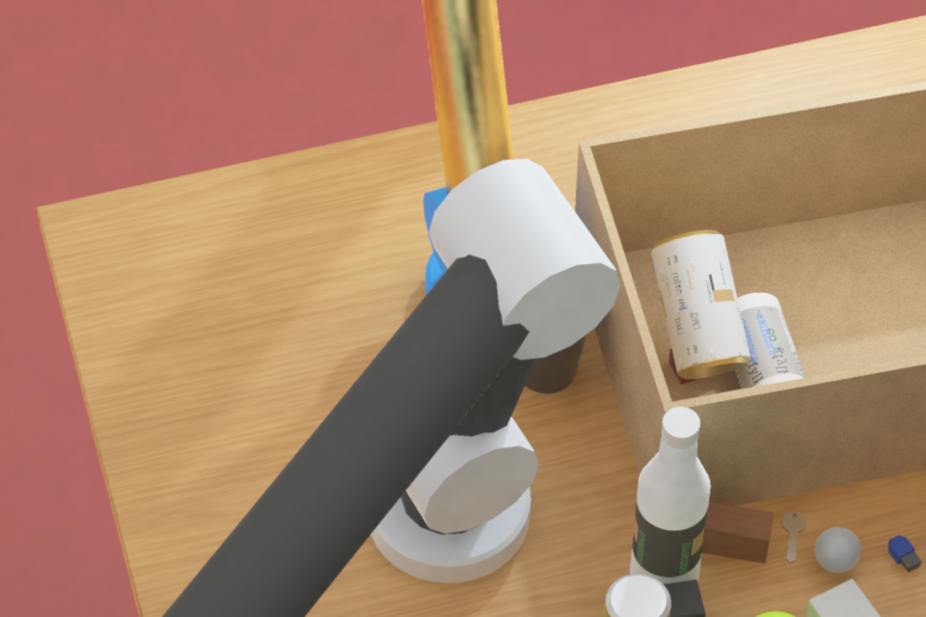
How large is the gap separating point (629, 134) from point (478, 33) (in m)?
0.205

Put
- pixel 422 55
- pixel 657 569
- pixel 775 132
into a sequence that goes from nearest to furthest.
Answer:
pixel 657 569
pixel 775 132
pixel 422 55

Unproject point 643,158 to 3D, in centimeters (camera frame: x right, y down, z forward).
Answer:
(16.3, -13.5, 267.5)

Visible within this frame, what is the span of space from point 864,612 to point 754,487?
163 mm

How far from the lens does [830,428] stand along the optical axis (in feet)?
8.373

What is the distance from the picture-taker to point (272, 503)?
2241mm

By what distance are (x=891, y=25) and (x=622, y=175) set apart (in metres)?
0.423

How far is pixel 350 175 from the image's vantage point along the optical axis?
284.0cm

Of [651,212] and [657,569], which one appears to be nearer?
[657,569]

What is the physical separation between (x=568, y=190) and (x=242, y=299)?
33.2cm

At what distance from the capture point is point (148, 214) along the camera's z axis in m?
2.811

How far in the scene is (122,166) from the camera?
3.773 meters

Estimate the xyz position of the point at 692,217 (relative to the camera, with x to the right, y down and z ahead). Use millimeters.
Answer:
(213, -85, 2762)

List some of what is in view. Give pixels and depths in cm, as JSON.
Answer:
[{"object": "plug", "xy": [904, 552], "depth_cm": 257.5}, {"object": "ball", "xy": [837, 549], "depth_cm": 254.9}]

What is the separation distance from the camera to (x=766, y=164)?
272.2cm

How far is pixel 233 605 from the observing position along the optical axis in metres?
2.198

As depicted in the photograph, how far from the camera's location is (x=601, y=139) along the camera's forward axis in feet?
8.687

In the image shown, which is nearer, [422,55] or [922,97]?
[922,97]
